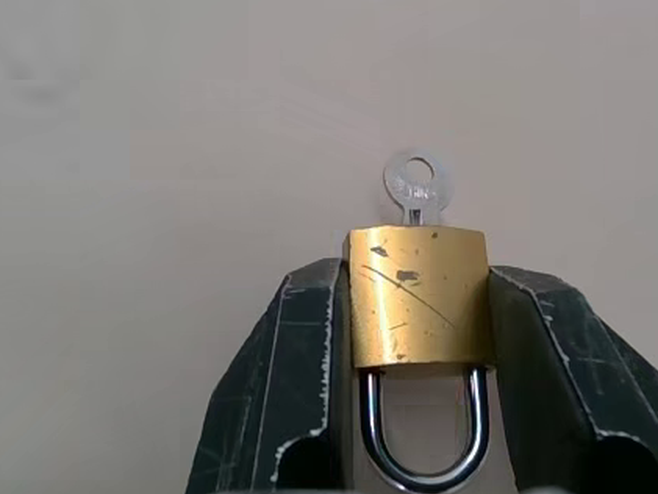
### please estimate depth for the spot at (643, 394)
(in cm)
6.3 centimetres

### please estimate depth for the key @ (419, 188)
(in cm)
12.1 centimetres

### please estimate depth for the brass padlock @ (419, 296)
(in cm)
9.4 centimetres

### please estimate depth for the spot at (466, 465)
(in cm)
9.4 centimetres

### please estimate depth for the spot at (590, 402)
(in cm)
6.2 centimetres

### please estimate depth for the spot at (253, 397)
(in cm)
6.6 centimetres

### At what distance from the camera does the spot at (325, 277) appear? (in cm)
8.9 centimetres

